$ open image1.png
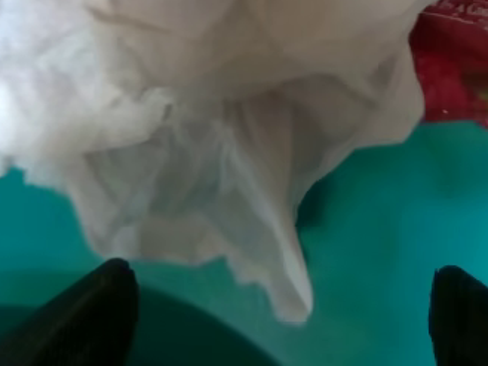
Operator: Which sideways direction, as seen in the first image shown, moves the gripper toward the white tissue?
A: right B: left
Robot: B: left
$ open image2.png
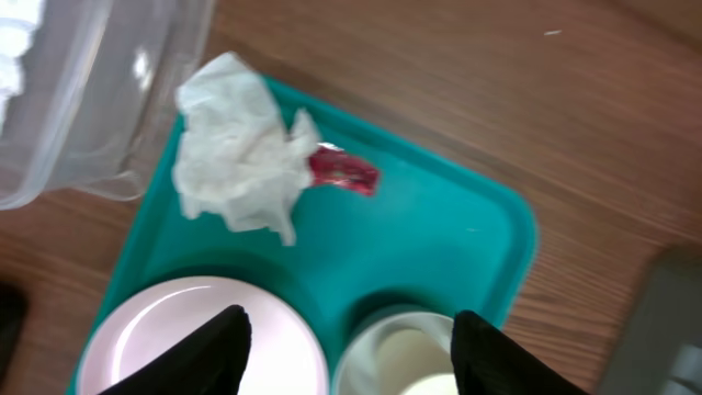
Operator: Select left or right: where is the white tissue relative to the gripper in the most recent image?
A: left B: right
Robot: A: left
